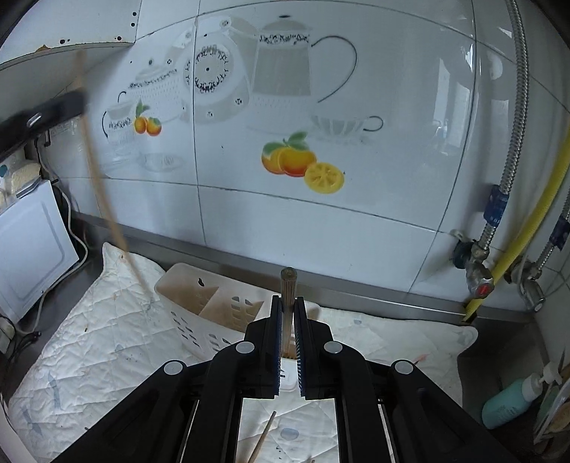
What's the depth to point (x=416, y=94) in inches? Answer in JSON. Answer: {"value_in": 7.1}
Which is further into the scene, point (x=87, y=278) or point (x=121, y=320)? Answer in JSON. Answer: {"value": "point (x=87, y=278)"}
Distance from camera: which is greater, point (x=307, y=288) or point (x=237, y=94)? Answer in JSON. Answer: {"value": "point (x=307, y=288)"}
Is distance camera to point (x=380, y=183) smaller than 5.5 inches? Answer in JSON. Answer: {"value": false}
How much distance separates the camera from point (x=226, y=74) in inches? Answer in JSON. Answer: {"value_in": 8.7}
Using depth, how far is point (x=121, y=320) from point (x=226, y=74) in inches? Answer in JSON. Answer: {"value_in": 17.4}
